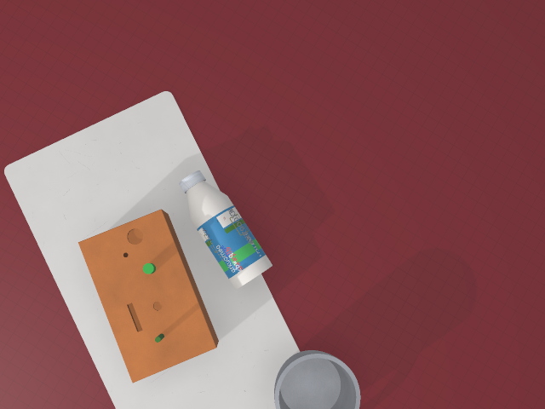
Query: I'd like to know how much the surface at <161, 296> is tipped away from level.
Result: 0 deg
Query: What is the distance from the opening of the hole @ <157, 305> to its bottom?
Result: 0.4 cm
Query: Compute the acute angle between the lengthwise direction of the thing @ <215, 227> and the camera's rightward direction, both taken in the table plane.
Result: 57 deg
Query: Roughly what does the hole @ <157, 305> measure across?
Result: 1.0 cm
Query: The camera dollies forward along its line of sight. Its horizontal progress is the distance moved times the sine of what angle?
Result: 6 deg
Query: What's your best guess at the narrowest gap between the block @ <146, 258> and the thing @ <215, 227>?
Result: 2.4 cm
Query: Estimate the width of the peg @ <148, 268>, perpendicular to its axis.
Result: 1.2 cm
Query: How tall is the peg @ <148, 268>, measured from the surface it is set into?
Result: 1.8 cm
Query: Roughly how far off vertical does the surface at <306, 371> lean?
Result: 90 deg
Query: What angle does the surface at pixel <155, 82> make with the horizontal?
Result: 0 deg
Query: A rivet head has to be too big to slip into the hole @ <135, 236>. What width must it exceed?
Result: 1.8 cm
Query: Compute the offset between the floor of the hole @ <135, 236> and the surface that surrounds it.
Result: 0.4 cm
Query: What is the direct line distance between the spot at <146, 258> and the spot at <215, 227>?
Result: 8.5 cm
